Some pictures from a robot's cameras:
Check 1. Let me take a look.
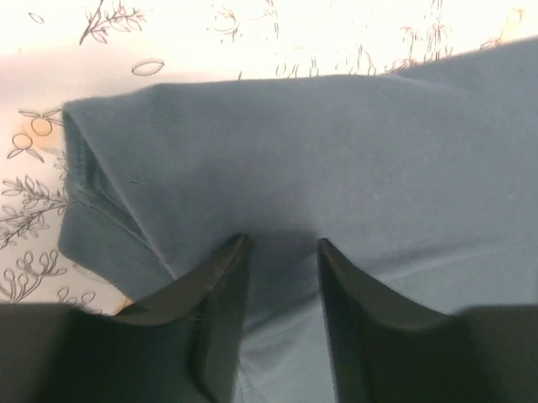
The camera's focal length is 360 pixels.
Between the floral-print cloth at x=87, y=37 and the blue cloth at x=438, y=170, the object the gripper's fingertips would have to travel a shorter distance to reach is the blue cloth.
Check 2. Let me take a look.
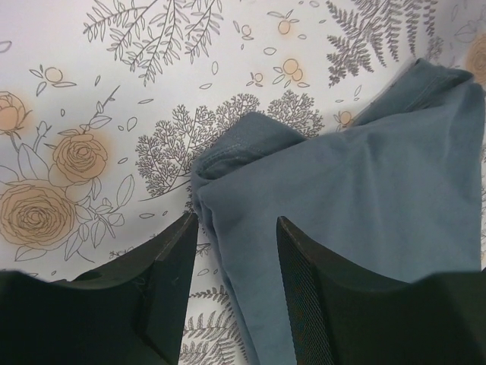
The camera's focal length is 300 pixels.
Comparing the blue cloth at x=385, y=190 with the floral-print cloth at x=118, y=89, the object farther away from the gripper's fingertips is the blue cloth.
